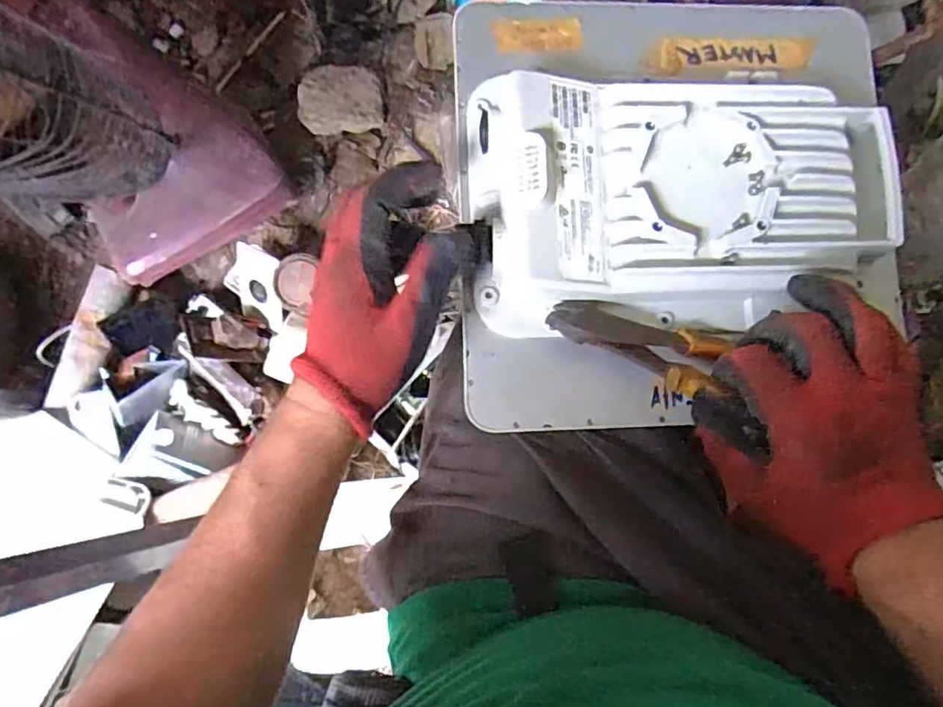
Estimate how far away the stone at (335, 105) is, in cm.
81.4
